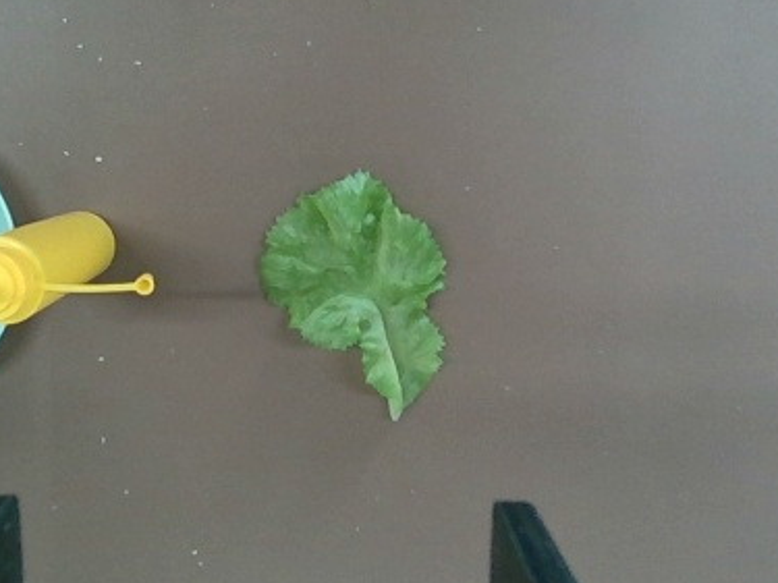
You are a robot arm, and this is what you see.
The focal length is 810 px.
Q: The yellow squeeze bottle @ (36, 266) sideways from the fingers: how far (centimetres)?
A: For the yellow squeeze bottle @ (36, 266): 13.1 centimetres to the left.
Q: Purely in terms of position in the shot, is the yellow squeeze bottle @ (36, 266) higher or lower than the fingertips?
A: The yellow squeeze bottle @ (36, 266) is higher in the shot.
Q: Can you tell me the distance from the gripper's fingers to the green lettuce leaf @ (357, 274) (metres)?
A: Looks like 0.388 metres.
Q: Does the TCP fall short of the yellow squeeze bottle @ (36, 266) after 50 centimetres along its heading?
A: No.
